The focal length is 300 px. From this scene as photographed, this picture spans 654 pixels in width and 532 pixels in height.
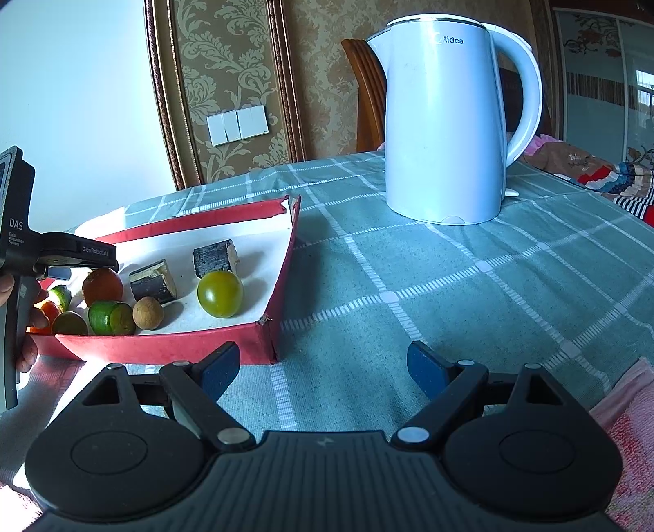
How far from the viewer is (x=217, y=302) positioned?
20.1 cm

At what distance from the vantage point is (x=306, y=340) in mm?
194

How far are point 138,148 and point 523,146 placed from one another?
2.926ft

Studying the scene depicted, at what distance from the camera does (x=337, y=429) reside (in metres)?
0.137

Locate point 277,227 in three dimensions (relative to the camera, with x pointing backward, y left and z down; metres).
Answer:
(-0.322, 0.049, -0.047)

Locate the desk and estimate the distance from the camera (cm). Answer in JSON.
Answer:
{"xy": [450, 287], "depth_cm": 22.1}

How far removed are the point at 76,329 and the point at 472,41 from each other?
445 millimetres

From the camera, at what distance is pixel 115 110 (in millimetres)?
618

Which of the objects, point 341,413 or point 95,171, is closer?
point 341,413

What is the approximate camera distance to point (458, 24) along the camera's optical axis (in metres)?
0.202

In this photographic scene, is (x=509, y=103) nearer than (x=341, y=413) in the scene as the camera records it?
No

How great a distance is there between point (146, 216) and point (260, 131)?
0.484 m

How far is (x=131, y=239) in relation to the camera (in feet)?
1.084

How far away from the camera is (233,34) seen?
2.136 feet

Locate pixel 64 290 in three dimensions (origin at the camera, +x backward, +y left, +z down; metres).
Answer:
(-0.242, 0.281, 0.021)

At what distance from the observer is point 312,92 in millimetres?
901

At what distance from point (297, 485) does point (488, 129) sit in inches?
13.33

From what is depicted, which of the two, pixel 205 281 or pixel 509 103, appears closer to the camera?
pixel 205 281
